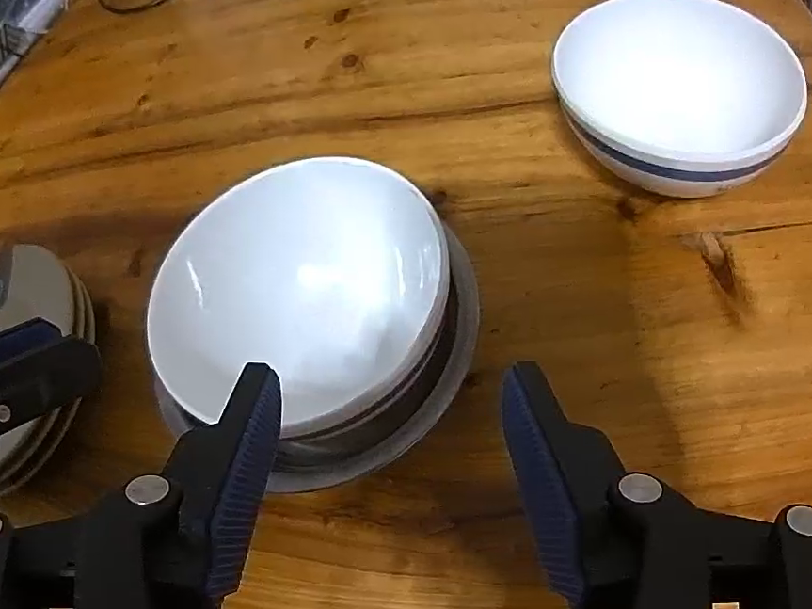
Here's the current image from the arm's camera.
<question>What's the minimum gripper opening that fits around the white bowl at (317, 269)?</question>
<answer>About 11.1 centimetres.</answer>
